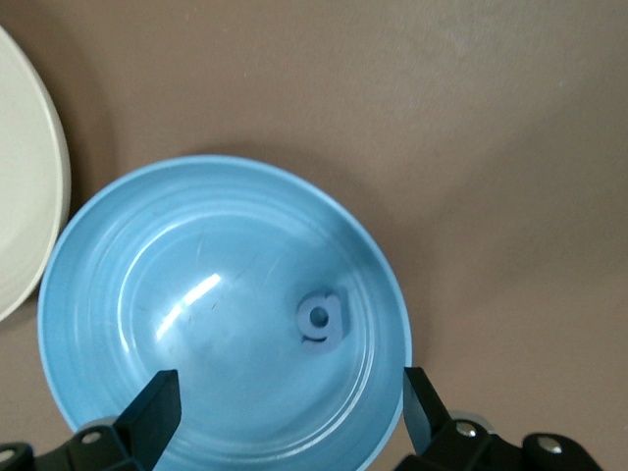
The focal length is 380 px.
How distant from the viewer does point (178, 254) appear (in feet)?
0.702

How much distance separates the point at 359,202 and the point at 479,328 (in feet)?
0.311

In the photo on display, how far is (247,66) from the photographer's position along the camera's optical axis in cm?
19.7

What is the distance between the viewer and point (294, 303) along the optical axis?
8.30 inches

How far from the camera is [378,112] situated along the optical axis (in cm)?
19.4

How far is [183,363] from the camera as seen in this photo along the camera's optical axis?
0.741 ft

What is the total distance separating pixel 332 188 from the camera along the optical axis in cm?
20.3

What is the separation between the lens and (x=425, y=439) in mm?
116

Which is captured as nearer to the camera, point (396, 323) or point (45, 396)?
point (396, 323)

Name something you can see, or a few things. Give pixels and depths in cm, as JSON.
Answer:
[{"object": "blue plate", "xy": [178, 264], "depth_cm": 21.5}]

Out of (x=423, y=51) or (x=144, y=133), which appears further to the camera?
(x=144, y=133)

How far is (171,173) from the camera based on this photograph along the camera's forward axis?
7.34 inches

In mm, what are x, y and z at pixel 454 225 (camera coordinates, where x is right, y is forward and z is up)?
(73, 199, 6)

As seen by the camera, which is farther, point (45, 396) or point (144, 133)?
point (45, 396)

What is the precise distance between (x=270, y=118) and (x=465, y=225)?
0.384 ft

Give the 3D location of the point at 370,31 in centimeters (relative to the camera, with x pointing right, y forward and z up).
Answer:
(2.7, 18.8, 10.2)

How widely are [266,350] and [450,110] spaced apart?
0.163 m
